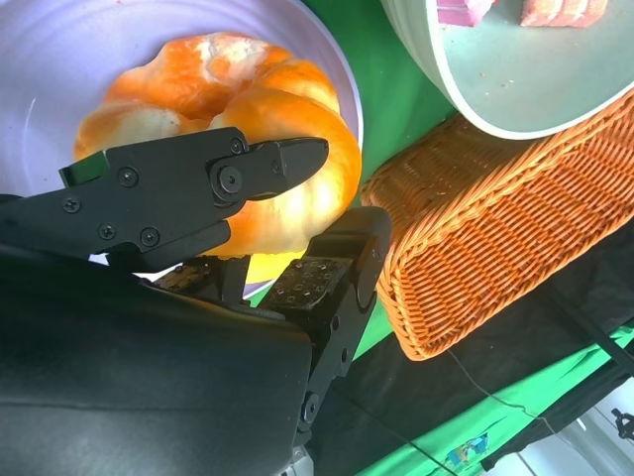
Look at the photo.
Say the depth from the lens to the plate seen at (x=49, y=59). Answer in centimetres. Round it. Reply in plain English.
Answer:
Relative to the camera, the plate seen at (x=49, y=59) sits at a depth of 15 cm.
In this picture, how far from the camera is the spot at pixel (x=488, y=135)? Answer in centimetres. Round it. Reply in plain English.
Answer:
Looking through the camera, the spot at pixel (x=488, y=135) is about 23 cm away.
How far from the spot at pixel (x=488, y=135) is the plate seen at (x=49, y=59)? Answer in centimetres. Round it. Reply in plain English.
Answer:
Measured in 3D, the distance from the plate seen at (x=49, y=59) to the spot at pixel (x=488, y=135) is 22 cm.
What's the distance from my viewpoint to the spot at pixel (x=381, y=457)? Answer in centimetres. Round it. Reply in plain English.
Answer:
The estimated depth of the spot at pixel (x=381, y=457) from the camera is 71 cm.
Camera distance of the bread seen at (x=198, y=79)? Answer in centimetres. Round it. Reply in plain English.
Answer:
Relative to the camera, the bread seen at (x=198, y=79) sits at a depth of 16 cm.
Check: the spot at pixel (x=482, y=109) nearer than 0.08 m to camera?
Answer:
No.
